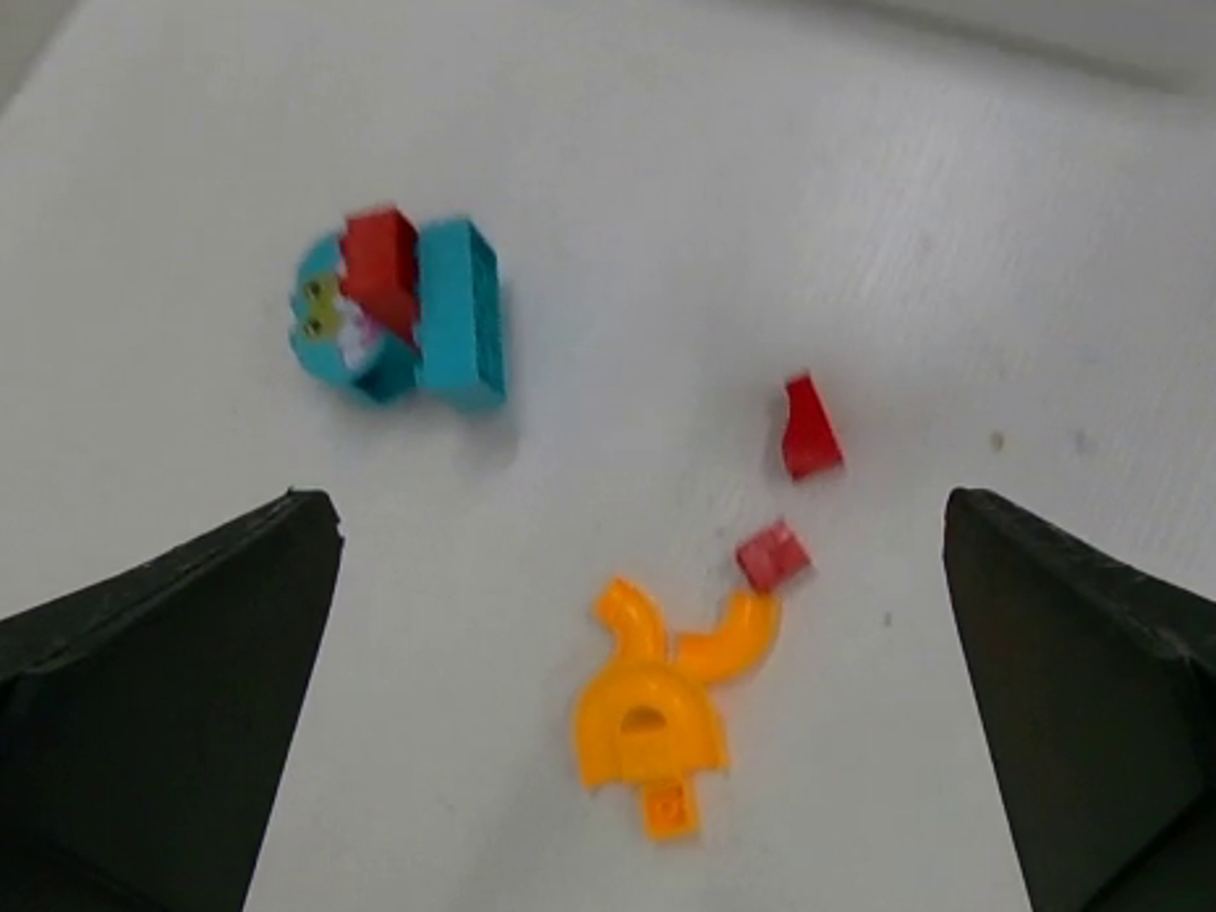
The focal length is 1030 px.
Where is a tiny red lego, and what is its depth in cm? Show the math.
Position in the image: (806, 445)
Opposite edges: (787, 382), (817, 471)
Size in pixels = sqrt((817 - 787)^2 + (471 - 382)^2) = 94 px
True size ≈ 3.3 cm
Distance from the camera = focal length * true size / size in pixels = 1030 * 3.3 / 94 = 36.2 cm
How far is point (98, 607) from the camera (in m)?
0.100
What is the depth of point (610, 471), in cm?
37.0
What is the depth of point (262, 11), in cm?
47.7
